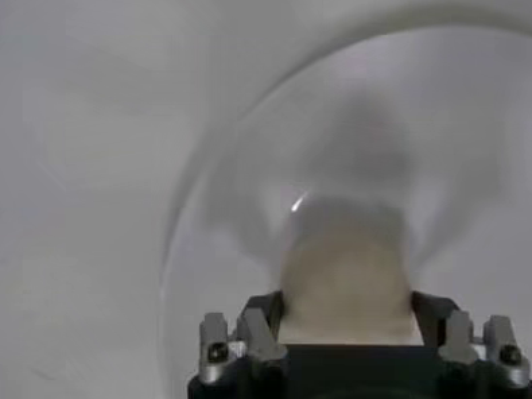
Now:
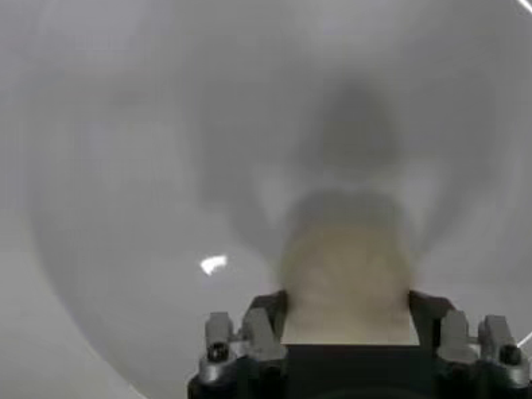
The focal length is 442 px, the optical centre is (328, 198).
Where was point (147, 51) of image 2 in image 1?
[280, 221]
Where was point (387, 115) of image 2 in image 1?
[499, 276]
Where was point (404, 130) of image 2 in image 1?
[516, 290]
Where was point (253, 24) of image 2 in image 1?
[378, 194]
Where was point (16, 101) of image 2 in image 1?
[154, 259]
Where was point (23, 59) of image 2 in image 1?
[163, 221]
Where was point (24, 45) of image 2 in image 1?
[165, 208]
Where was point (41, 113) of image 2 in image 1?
[184, 282]
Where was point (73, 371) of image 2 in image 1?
out of view
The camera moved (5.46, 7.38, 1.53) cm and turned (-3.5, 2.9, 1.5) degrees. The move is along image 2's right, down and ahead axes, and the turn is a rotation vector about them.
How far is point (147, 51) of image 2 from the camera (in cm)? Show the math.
Same point in image 1: (280, 221)
Lens distortion: small
Without the rotation = (280, 221) rotated by (3.5, -2.9, -1.5) degrees = (258, 196)
Parallax in y = 196 - 51 = 145 px
Pixels from centre = 196 - 198 = -2 px
Depth = (focal length * move down - pixels from centre * move ahead) / parallax = (442 * 7.38 - (-2) * 1.53) / 145 = (3261.96 - (-3.06)) / 145 = 3265.02 / 145 = 22.5 cm
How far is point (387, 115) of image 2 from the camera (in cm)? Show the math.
Same point in image 1: (499, 276)
Lens distortion: small
Without the rotation = (499, 276) rotated by (3.5, -2.9, -1.5) degrees = (474, 243)
Parallax in y = 243 - 115 = 128 px
Pixels from centre = 243 - 198 = 45 px
Depth = (focal length * move down - pixels from centre * move ahead) / parallax = (442 * 7.38 - 45 * 1.53) / 128 = (3261.96 - 68.85) / 128 = 3193.11 / 128 = 24.9 cm
